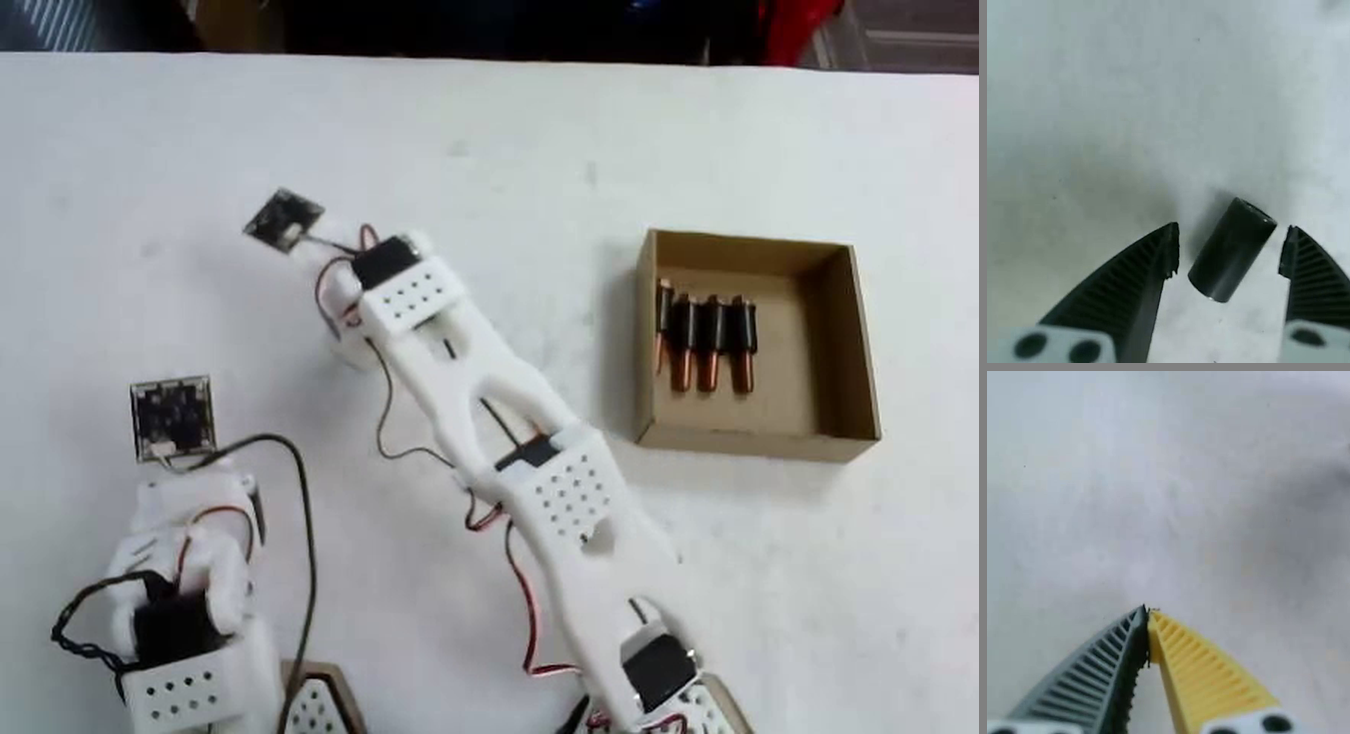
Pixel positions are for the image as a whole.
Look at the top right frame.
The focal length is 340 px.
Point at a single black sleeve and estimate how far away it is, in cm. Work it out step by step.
Location: (1232, 250)
Edges: (1202, 294), (1257, 208)
Size in the image = √((1257 − 1202)² + (294 − 208)²) = 102 px
Actual size ≈ 3.6 cm
Distance from the camera = focal length × actual size ÷ size in the image = 340 × 3.6 ÷ 102 = 12.0 cm
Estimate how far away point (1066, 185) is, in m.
0.123
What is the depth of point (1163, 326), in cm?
13.5
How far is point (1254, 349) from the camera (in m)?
0.139
